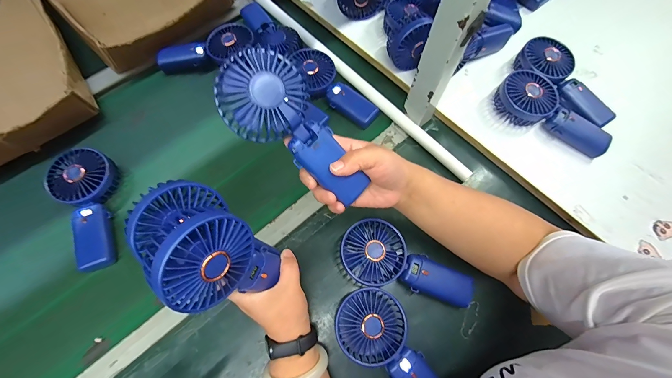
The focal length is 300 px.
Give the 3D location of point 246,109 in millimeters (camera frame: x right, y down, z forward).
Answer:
(-81, -72, 271)

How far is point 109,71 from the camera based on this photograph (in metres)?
0.56

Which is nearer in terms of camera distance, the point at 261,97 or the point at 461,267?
the point at 261,97

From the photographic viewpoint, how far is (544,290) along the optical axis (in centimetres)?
31.8

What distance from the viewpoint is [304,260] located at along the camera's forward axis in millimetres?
433

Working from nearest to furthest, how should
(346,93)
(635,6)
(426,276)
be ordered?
(426,276)
(346,93)
(635,6)

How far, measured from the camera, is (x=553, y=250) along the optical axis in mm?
322

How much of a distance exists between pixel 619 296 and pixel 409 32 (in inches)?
16.31

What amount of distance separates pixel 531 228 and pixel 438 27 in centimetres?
26.5

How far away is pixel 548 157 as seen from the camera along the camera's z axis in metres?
0.48

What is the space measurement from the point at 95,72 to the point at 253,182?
1.212 ft

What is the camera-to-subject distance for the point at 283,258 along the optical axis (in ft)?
1.13

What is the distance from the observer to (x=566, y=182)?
17.99 inches

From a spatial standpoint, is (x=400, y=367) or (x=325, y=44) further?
(x=325, y=44)

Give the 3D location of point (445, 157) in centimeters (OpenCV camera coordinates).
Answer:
(17.4, -5.0, 47.6)

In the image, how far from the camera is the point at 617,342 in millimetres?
222

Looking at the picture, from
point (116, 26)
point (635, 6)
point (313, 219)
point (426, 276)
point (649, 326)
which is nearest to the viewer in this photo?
point (649, 326)

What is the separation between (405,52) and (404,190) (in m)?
0.28

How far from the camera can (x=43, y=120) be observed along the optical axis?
0.47m

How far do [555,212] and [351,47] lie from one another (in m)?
0.45

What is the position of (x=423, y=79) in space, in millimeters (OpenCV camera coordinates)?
(124, -154, 420)

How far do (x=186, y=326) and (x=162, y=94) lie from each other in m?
0.41

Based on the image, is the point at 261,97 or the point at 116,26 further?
the point at 116,26
